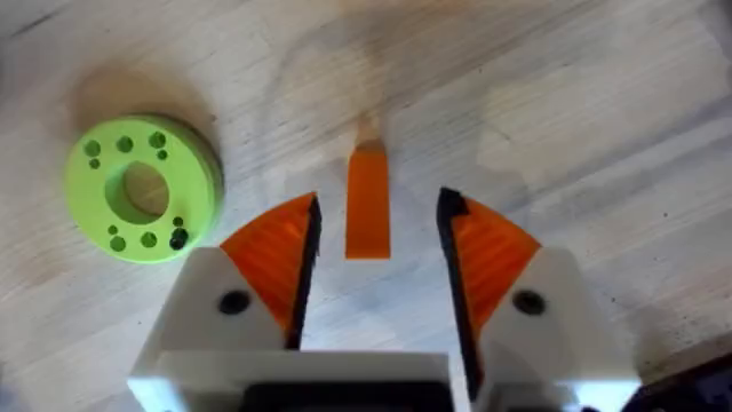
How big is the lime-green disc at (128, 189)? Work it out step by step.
Actual span ~ 9.3 cm
Endpoints: (65, 189), (221, 189)
Span in the image = 221 - 65 = 156 px
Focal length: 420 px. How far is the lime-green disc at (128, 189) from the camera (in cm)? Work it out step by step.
Depth = focal length * actual span / span in the image = 420 * 9.3 / 156 = 25.0 cm
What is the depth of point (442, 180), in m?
0.27
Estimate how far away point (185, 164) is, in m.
0.25
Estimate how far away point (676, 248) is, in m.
0.27
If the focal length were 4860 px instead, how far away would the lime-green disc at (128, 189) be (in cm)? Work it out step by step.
Depth = focal length * actual span / span in the image = 4860 * 9.3 / 156 = 289.7 cm
